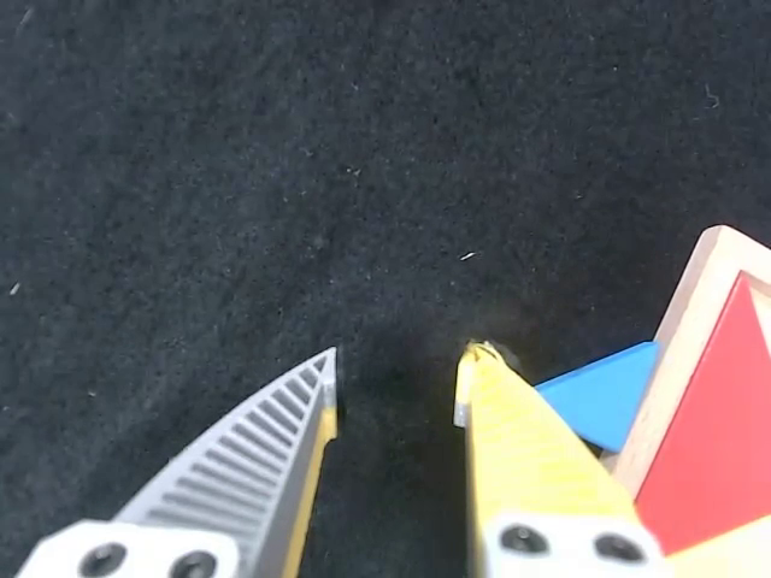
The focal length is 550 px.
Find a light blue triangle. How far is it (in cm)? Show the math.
Location: (604, 395)
Endpoints: (594, 361), (626, 439)
Size in the image = √((626 − 594)² + (439 − 361)²) = 84 px
True size ≈ 2.3 cm
Distance from the camera = focal length × true size / size in the image = 550 × 2.3 / 84 = 15.1 cm
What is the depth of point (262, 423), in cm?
10.8
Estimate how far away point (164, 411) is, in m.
0.147
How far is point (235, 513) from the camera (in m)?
0.085
